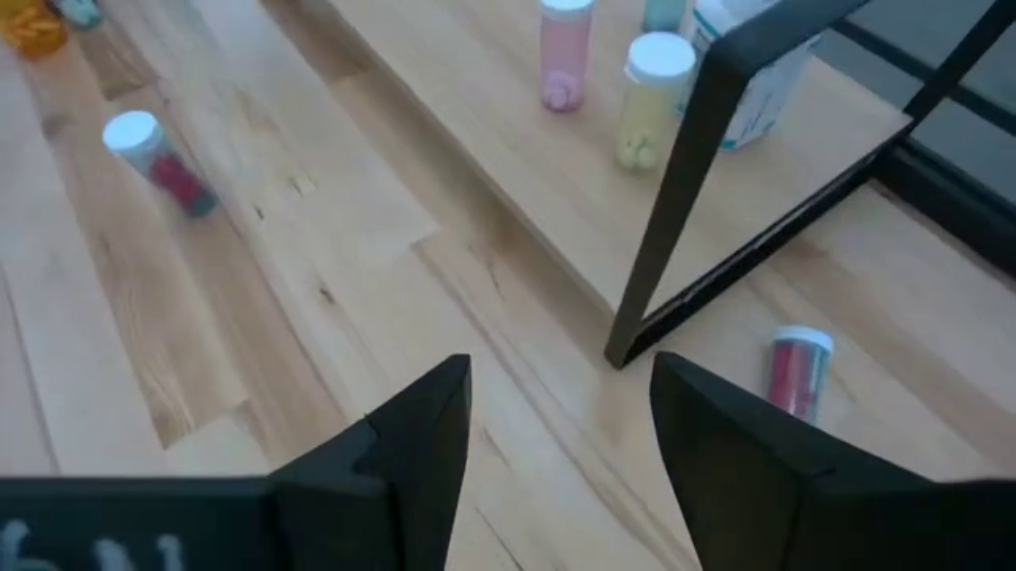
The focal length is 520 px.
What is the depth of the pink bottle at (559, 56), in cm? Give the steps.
Actual size ≈ 2.2 cm
Endpoints: (542, 56), (588, 56)
Size in the image = 588 − 542 = 46 px
Depth = focal length × actual size / size in the image = 520 × 2.2 / 46 = 24.9 cm
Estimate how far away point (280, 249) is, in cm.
29.6
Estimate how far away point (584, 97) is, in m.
0.281
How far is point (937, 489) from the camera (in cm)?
4.1
